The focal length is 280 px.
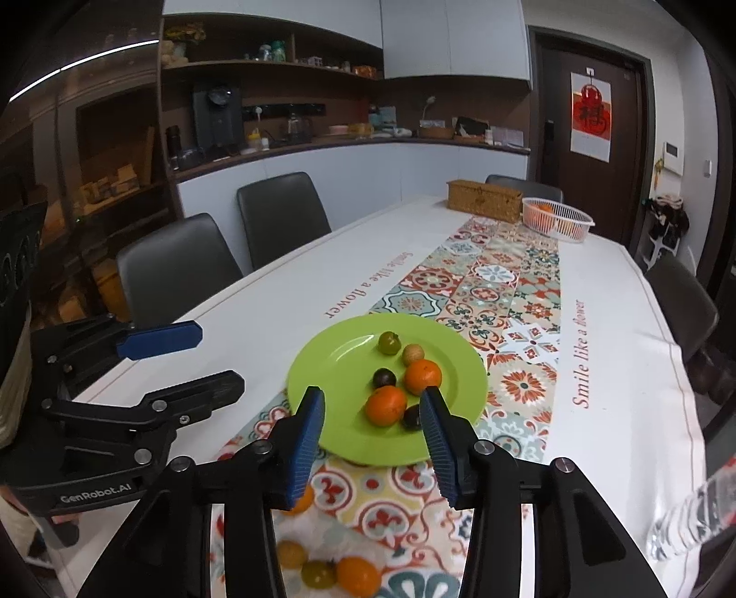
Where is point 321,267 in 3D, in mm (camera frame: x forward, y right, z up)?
(572, -104, 102)

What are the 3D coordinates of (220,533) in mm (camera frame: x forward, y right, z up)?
(169, -136, -193)

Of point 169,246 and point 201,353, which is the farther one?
point 169,246

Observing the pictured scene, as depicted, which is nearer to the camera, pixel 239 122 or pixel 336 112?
pixel 239 122

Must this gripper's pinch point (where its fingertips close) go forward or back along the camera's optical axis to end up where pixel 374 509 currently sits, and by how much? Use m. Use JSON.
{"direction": "forward", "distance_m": 0.071}

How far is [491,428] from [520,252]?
513 millimetres

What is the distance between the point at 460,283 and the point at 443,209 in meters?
0.536

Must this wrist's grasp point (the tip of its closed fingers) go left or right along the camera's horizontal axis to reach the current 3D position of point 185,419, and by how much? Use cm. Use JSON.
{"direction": "left", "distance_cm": 8.1}

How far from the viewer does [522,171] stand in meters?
1.436

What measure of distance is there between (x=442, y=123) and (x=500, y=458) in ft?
7.473

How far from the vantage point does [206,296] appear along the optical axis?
0.773 meters

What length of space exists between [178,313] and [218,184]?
1.602 ft

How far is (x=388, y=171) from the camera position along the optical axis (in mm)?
1709

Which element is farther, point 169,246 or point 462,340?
point 169,246

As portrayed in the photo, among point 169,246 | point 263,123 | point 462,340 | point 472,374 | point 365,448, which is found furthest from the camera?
point 263,123

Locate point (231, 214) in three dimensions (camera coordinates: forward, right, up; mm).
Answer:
(927, -531, 387)

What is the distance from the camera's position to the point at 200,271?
756 millimetres

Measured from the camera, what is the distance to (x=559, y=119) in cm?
136.3

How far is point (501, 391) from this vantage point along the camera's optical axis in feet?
0.970

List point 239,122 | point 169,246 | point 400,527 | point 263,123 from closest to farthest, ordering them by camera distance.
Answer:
point 400,527, point 169,246, point 239,122, point 263,123

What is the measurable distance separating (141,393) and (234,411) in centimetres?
17.4

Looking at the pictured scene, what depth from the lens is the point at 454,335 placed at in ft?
1.149

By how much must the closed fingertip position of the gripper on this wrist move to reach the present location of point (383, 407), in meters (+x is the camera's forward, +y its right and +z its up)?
(0.121, 0.009, -0.046)

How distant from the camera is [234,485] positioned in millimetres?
60

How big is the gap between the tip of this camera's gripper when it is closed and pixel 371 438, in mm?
142

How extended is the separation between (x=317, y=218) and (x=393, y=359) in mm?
978

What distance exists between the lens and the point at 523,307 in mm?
429
